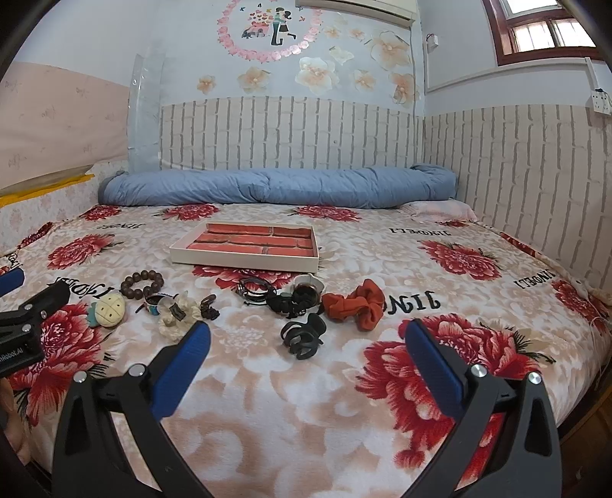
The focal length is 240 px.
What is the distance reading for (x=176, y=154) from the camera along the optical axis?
1.316 metres

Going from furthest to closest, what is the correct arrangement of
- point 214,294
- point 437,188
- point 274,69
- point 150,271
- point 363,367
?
point 274,69 > point 437,188 > point 150,271 > point 214,294 > point 363,367

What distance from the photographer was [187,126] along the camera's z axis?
125.5 centimetres

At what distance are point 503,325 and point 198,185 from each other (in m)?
1.220

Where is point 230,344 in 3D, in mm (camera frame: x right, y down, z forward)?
(-96, 117, 272)

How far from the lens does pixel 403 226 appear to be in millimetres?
865

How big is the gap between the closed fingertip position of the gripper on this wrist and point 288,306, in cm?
22.1

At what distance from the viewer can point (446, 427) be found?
153 mm

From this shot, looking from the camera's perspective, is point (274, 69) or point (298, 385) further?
point (274, 69)

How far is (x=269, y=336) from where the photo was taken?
0.967ft

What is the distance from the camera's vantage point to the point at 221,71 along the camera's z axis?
44.74 inches

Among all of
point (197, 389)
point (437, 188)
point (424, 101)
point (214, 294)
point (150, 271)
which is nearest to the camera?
point (197, 389)

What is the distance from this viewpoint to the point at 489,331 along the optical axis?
284 mm

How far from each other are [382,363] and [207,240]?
1.766 ft

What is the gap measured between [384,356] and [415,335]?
190 millimetres

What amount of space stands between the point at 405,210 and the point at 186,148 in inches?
54.92

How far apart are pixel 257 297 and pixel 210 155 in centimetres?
131.6

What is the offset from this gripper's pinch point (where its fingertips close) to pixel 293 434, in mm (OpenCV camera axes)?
(-13, 127, 34)

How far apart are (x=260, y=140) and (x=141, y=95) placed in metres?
1.001

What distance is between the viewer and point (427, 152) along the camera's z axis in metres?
1.403

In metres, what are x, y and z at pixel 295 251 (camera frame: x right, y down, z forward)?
(-0.027, 0.000, 0.586)

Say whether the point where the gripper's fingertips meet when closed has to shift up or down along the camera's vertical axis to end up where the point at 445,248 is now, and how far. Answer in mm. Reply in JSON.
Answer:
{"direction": "up", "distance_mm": 46}

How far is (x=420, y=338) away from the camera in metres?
0.094

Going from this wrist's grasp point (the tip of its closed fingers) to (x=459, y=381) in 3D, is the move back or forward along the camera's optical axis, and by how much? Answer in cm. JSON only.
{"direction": "back", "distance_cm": 6.8}

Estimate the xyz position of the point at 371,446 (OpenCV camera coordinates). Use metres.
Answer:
(0.058, 0.173, 0.150)

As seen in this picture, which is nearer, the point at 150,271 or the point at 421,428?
the point at 421,428

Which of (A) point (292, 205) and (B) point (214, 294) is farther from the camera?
(A) point (292, 205)
